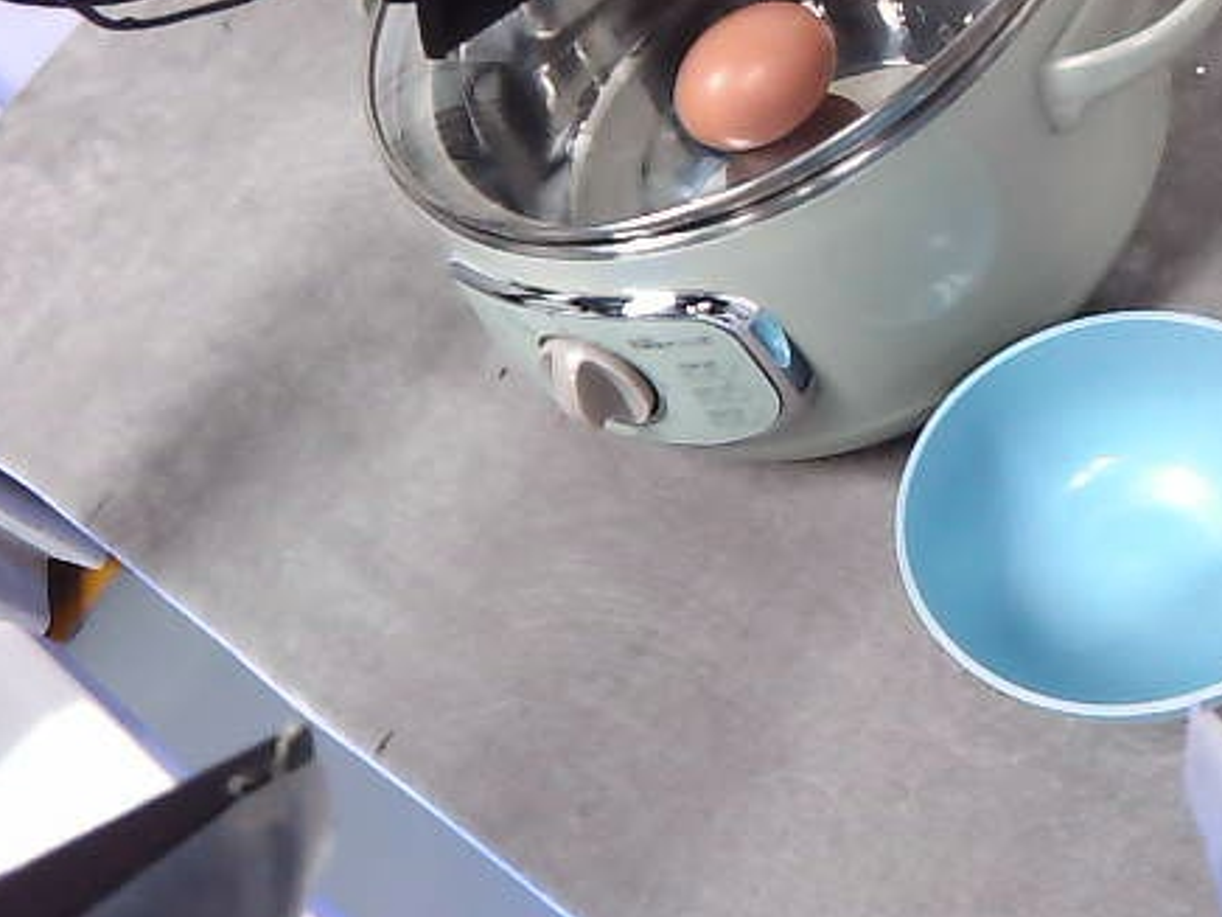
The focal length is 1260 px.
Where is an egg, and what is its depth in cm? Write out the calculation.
Pixel: (755, 77)
Opposite edges: (676, 77), (833, 77)
Span in pixels = 833 - 676 = 157 px
Real span ~ 5.3 cm
Distance = focal length * real span / span in pixels = 1260 * 5.3 / 157 = 42.5 cm
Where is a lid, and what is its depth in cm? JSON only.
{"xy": [553, 99], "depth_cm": 46.0}
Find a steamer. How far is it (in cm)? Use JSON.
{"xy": [920, 273], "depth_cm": 34.9}
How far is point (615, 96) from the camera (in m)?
0.48
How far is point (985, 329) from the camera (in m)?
0.38
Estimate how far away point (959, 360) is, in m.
0.38
